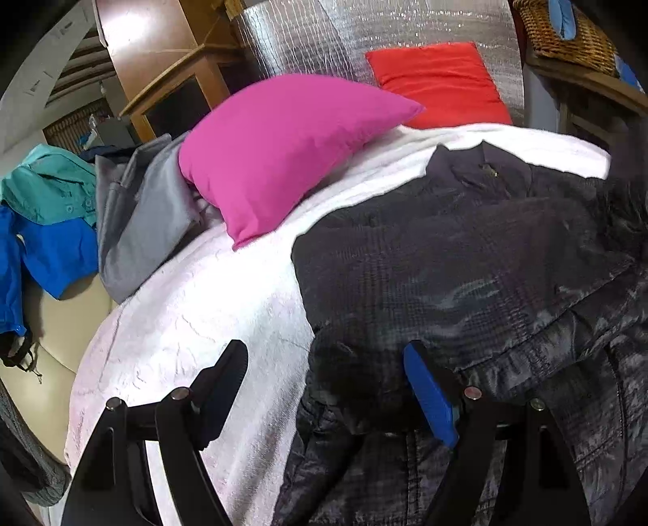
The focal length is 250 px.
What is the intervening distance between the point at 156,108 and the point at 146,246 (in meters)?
0.612

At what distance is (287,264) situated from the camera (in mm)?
288

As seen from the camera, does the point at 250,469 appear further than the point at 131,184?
No

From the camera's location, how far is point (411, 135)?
1.413 ft

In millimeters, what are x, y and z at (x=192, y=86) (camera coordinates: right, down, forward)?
(-417, -608, 529)

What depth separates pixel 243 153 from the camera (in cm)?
32.9

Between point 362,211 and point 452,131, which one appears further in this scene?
point 452,131

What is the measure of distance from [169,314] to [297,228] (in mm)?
222

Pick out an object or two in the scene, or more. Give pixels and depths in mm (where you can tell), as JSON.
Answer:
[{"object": "red pillow", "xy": [441, 84], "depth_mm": 502}, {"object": "wicker basket", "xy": [586, 45]}, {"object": "white blanket", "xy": [202, 316], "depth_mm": 274}, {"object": "grey garment", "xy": [137, 218], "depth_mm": 403}, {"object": "pink pillow", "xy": [283, 149], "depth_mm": 316}, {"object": "large dark quilted jacket", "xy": [465, 263]}]

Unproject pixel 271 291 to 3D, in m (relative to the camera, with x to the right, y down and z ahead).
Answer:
(-0.056, 0.015, 0.264)

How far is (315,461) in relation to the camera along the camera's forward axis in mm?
110

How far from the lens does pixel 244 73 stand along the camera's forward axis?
646mm

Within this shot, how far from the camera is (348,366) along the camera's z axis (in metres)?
0.127

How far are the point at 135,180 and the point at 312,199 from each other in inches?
17.81

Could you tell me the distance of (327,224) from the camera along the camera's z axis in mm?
270

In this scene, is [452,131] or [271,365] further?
[452,131]

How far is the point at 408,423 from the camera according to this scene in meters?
0.110

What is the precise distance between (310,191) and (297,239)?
17.4 centimetres
